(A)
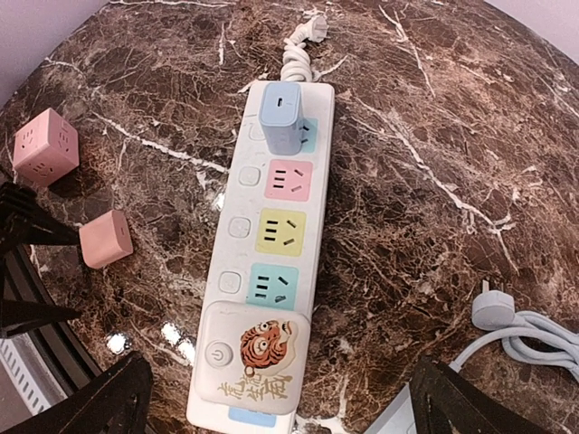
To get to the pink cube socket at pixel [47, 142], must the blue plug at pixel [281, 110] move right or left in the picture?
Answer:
Left
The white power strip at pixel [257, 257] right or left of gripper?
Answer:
Left
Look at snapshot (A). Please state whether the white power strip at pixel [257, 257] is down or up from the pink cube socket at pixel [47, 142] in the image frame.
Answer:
Down
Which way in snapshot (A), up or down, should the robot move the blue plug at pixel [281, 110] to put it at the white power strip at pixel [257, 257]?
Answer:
Down
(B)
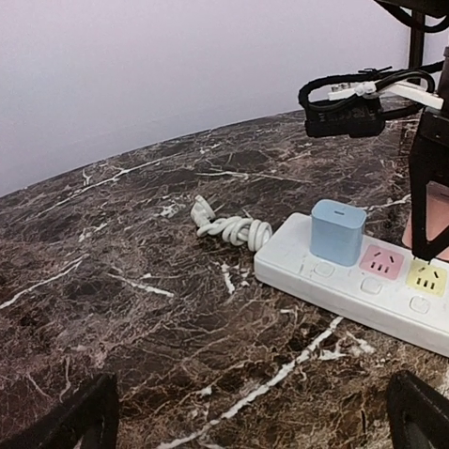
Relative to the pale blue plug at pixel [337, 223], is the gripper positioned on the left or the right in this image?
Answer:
Left
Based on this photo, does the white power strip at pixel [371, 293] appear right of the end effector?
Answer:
Yes
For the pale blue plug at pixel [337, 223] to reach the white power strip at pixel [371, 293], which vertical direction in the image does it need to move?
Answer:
Down
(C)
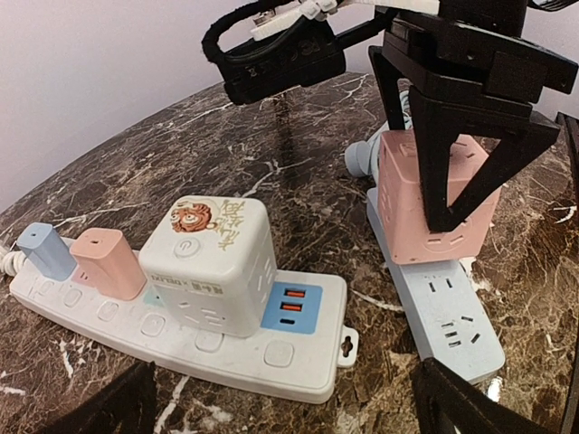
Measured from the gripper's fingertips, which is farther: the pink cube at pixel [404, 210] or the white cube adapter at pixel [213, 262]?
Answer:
The pink cube
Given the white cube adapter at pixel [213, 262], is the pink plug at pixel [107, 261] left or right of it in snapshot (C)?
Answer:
Left
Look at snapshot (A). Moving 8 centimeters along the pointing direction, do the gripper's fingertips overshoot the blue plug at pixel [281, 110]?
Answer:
No
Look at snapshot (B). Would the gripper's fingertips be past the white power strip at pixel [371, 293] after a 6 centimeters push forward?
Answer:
No
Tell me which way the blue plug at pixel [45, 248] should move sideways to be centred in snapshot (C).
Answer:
Right
